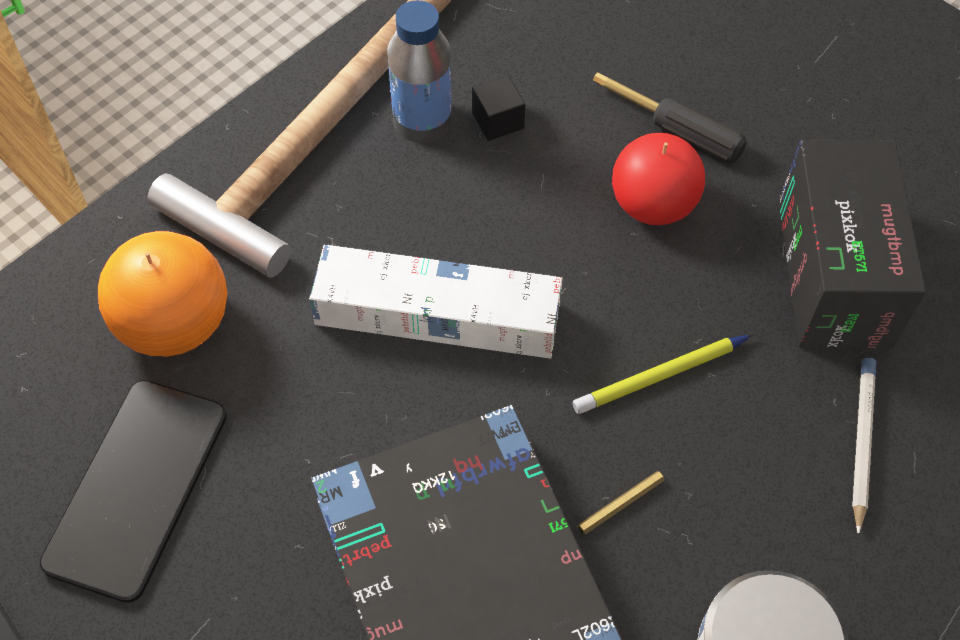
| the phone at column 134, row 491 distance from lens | 0.820 metres. |
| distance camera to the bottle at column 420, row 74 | 0.907 metres. |
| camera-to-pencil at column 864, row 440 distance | 0.840 metres. |
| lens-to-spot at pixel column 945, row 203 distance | 0.948 metres. |
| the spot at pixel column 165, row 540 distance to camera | 0.805 metres. |
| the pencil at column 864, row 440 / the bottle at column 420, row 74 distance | 0.394 metres. |
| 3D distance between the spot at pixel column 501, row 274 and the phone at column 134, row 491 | 0.280 metres. |
